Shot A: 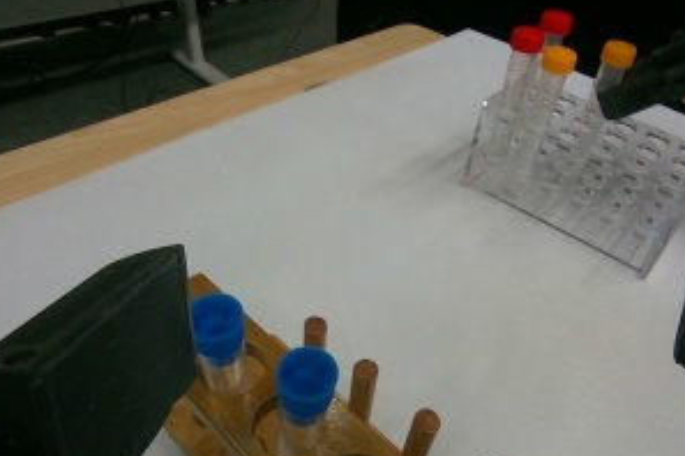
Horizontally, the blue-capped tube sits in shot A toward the left.
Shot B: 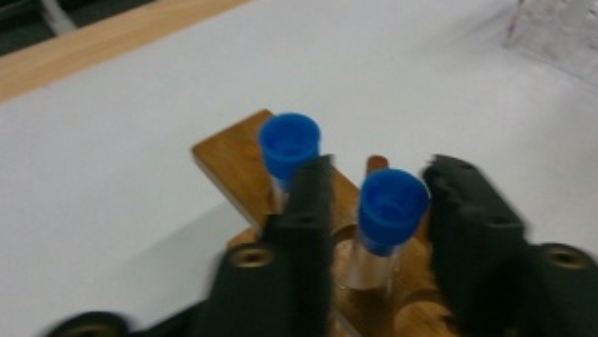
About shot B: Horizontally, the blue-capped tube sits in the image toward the right.
